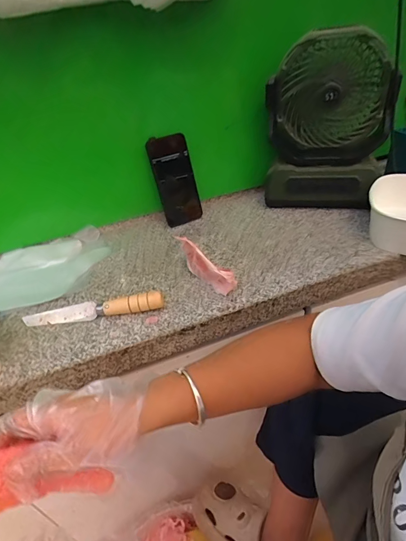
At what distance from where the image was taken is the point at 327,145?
615 millimetres

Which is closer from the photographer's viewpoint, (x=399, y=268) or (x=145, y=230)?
(x=399, y=268)

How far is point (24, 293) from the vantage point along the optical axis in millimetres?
574

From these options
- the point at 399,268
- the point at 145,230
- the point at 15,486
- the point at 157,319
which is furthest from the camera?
the point at 145,230

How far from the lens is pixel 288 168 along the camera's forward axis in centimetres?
65.5

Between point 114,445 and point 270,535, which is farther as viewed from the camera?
point 270,535

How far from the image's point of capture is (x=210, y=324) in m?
0.49

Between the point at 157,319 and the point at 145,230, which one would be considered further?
the point at 145,230

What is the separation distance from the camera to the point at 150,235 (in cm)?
67.6

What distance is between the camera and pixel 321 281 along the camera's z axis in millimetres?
518

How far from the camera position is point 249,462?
78.1 centimetres

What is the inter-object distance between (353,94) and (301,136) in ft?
0.37

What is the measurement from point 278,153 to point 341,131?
11.3 cm

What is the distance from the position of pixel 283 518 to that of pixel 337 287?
41.7 centimetres

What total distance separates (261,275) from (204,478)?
1.672ft

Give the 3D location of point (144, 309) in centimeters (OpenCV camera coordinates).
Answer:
(-8.4, 5.6, 49.8)

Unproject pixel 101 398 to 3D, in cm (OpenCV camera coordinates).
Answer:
(-8.5, 10.7, 28.7)

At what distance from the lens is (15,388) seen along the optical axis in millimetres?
433

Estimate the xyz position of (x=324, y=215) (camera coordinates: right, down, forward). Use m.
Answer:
(0.233, -0.104, 0.661)

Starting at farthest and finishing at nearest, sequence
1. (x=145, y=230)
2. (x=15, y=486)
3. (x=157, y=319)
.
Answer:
(x=145, y=230) > (x=157, y=319) > (x=15, y=486)

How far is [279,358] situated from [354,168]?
43.8 cm

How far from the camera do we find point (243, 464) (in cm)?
77.7

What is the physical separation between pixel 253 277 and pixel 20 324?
358 mm
